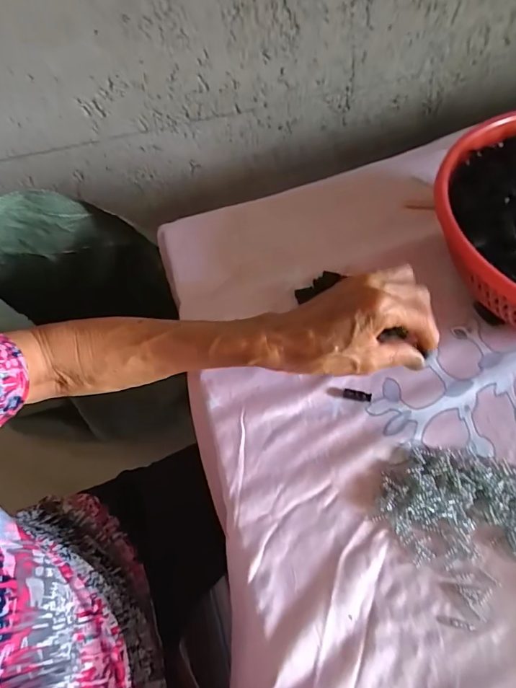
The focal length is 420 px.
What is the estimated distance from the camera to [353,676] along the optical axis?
11.04 inches

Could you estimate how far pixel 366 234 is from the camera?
1.531 ft

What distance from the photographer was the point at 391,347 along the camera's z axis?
0.33 meters

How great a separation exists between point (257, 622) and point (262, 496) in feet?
0.28

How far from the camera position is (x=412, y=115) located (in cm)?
78.5

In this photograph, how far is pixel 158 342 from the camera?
1.140 feet

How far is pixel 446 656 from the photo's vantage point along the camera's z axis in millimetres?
283

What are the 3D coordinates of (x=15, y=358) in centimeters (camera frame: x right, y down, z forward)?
(-18.0, 1.0, 31.0)

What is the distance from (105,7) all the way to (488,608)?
738mm

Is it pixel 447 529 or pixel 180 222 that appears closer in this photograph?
pixel 447 529

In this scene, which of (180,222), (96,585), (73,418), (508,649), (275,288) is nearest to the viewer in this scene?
(508,649)

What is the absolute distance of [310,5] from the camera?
58.0 cm

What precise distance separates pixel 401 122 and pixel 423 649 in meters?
0.82

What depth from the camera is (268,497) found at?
33.9 centimetres

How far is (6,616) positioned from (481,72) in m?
0.98

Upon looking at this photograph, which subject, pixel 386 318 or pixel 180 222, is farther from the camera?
pixel 180 222

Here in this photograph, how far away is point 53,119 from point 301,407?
0.56 m

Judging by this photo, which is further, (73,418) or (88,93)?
(73,418)

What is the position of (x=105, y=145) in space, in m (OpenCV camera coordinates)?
(-0.245, -0.320, 0.670)

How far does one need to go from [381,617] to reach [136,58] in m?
0.70

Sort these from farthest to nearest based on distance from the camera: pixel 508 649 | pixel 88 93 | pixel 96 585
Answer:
pixel 88 93, pixel 96 585, pixel 508 649

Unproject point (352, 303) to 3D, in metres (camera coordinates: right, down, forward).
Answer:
(0.069, -0.030, 0.306)

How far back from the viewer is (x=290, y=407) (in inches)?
14.80
